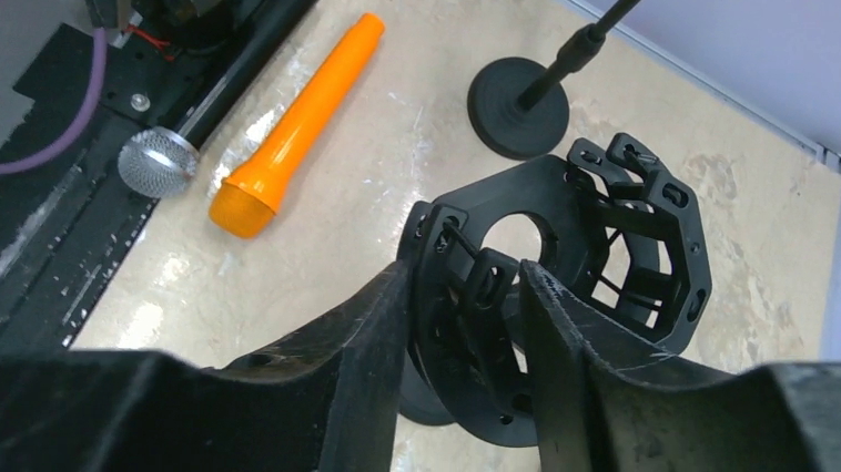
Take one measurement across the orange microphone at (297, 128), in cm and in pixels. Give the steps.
True size ≈ 23.4 cm
Edge pixels: (226, 229), (378, 17)
Size in pixels = √((378 - 226)² + (229 - 17)²) = 261 px
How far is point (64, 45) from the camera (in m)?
0.381
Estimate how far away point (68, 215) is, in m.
0.364
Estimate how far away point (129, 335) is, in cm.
36.5
